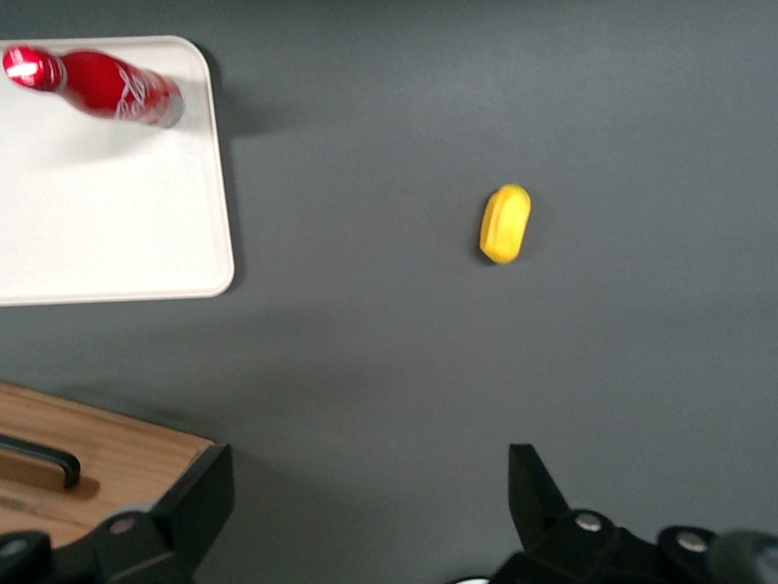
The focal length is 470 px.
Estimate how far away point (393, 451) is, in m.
0.593
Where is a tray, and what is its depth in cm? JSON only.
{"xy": [114, 207], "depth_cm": 50.2}
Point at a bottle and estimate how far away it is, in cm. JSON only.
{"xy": [99, 84], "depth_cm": 35.4}
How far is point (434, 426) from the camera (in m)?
0.585
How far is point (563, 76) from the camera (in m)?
0.484
